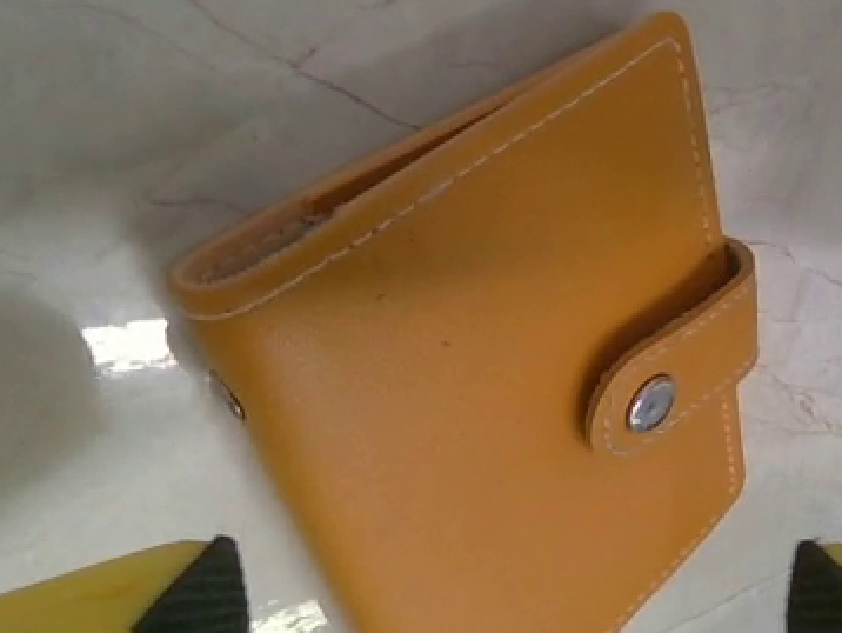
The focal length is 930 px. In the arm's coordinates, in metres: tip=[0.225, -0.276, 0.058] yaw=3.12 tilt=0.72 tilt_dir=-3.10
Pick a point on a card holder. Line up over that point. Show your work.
Card holder: pixel (483, 344)
Going straight down, the gripper lands at: (365, 464)
Gap right in the picture: about 0.018 m
Gap up in the picture: about 0.010 m
Picture right, in the arm's axes = (cos(yaw), sin(yaw)) = (cos(3.12), sin(3.12)) = (-1.000, 0.022)
Picture up, in the arm's axes = (-sin(yaw), cos(yaw)) = (-0.022, -1.000)
Move = gap right * picture right + gap up * picture up = 0.018 * (-1.000, 0.022) + 0.010 * (-0.022, -1.000) = (-0.018, -0.010) m
New position = tip + move = (0.225, -0.276) + (-0.018, -0.010) = (0.207, -0.286) m
Distance to move = sqrt((-0.018)^2 + (-0.010)^2) = 0.021 m
Lined up to begin with (within 0.02 m)? 0.021 >= 0.02, so no
